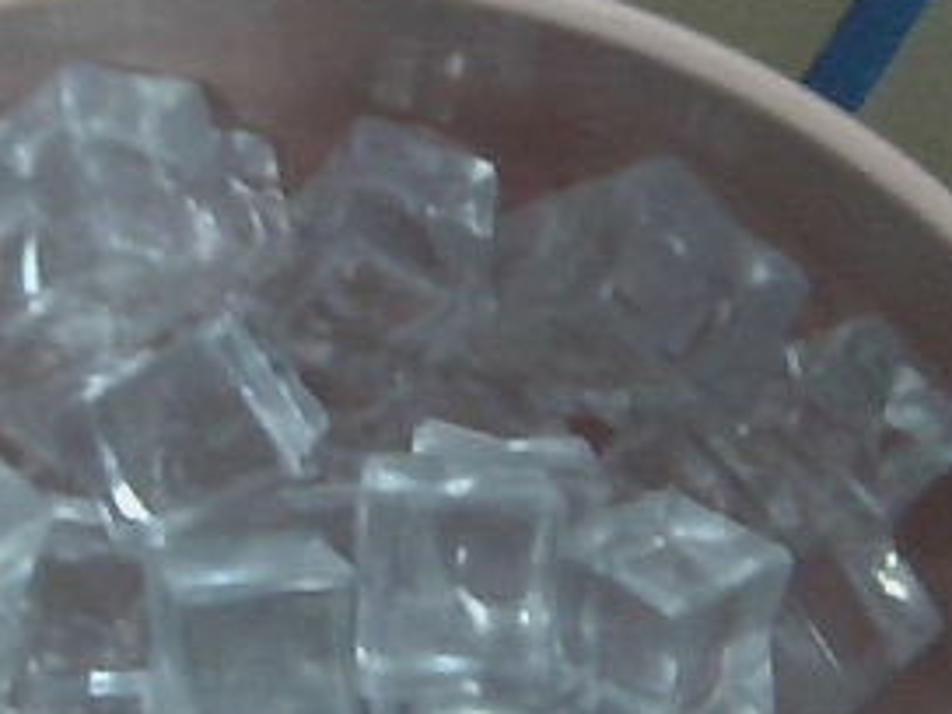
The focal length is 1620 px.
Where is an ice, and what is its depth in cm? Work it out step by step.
Pixel: (250, 701)
Edges: (152, 663), (351, 663)
Size in pixels = 351 − 152 = 199 px
Real size ≈ 2.2 cm
Depth = focal length × real size ÷ size in pixels = 1620 × 2.2 ÷ 199 = 17.9 cm
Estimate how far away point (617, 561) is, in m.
0.181
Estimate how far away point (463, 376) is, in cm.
19.2
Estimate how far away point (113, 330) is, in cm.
17.8
